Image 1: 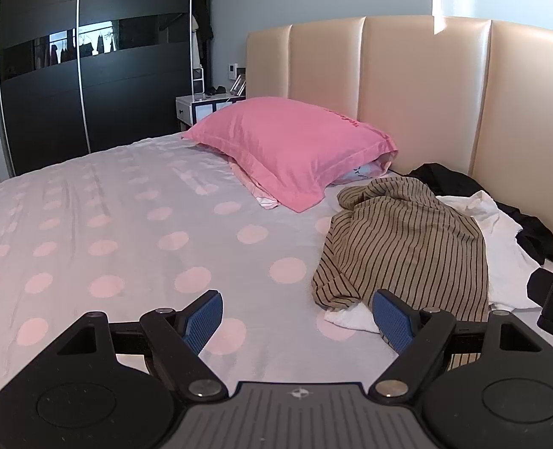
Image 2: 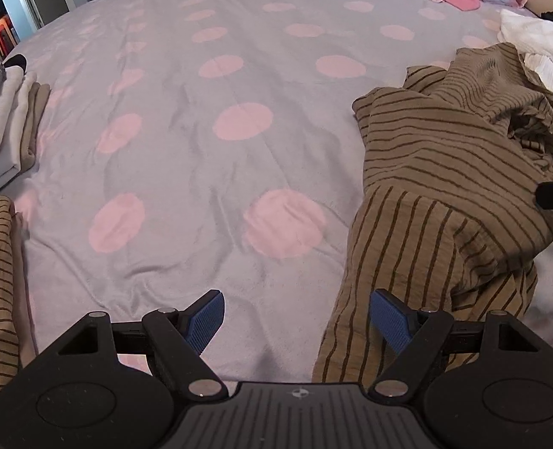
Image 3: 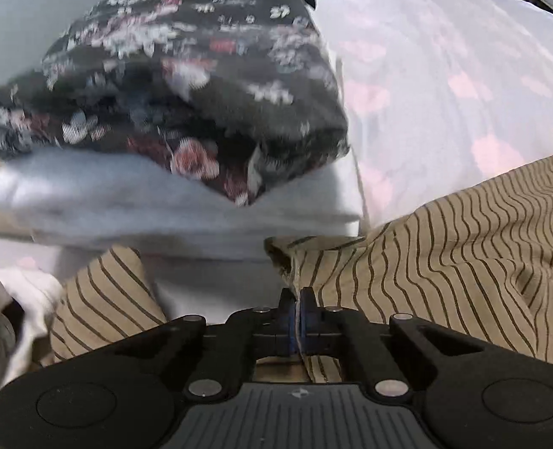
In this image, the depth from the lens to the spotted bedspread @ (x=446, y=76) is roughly 36.3 centimetres.
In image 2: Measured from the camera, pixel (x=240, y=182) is 29.6 centimetres away.
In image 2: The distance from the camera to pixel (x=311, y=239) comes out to 25.8 centimetres.
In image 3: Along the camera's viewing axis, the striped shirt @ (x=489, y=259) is 19.2 centimetres out.
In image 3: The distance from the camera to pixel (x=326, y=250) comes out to 18.9 centimetres.
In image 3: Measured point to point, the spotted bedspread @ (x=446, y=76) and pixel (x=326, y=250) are 34.5 centimetres apart.
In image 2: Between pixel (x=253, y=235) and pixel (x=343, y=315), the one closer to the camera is pixel (x=343, y=315).
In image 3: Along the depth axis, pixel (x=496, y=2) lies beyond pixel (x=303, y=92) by 54.2 centimetres.
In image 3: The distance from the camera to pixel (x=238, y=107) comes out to 8.8 centimetres.
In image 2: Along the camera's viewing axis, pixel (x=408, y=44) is 42.8 centimetres out.
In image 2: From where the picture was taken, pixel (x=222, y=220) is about 27.5 centimetres away.
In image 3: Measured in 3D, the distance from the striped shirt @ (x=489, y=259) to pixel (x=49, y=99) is 27.8 centimetres.
